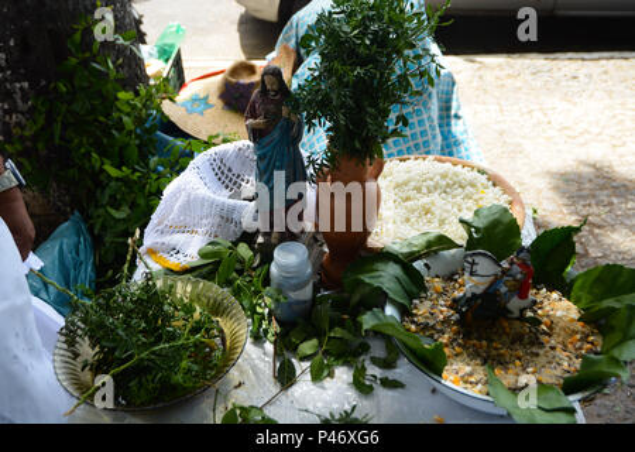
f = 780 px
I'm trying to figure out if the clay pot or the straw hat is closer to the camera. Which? the clay pot
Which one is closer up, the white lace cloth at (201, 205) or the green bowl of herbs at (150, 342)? the green bowl of herbs
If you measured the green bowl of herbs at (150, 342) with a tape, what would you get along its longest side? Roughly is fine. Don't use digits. twenty-four centimetres
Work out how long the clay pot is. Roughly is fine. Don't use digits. seventeen centimetres
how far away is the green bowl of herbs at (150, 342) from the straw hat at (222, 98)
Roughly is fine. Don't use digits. eighty-five centimetres
